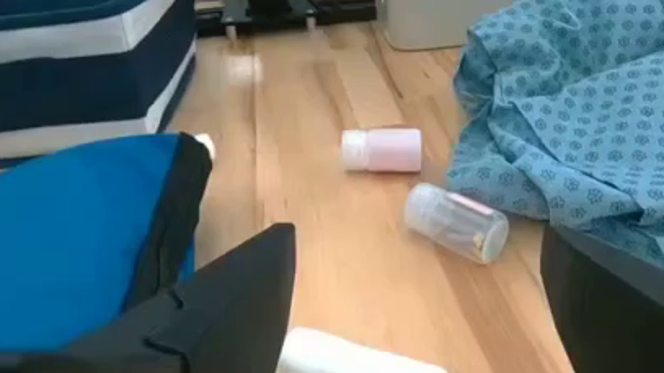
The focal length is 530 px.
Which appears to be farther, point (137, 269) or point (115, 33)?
point (115, 33)

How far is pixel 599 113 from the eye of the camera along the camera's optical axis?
38.3cm

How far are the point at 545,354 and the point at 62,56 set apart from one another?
38.1 centimetres

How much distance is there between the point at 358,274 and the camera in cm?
32.3

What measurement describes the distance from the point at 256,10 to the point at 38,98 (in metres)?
0.36

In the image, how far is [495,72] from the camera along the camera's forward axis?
0.45 meters

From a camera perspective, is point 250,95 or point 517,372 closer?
point 517,372

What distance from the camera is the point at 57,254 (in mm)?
263

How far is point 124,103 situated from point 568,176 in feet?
1.12

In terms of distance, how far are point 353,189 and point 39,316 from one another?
22.2 cm

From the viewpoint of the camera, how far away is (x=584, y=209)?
30.3cm

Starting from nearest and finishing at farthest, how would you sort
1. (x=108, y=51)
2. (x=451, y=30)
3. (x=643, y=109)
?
1. (x=643, y=109)
2. (x=108, y=51)
3. (x=451, y=30)

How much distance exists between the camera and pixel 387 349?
276 mm

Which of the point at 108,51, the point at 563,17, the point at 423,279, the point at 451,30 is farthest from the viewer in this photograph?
the point at 451,30

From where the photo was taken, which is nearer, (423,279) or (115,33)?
(423,279)

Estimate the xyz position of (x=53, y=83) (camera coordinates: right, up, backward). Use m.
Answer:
(-0.212, 0.079, -0.416)

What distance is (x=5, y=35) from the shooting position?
38.4 centimetres

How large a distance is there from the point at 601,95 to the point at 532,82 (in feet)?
0.19

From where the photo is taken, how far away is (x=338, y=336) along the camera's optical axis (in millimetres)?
287

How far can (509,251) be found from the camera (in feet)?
1.07

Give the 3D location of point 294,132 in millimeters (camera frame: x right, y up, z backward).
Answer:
(-33, 49, -478)

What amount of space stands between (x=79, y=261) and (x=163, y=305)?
0.21 m

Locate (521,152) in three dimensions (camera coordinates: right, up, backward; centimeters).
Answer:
(12.8, 2.3, -34.6)
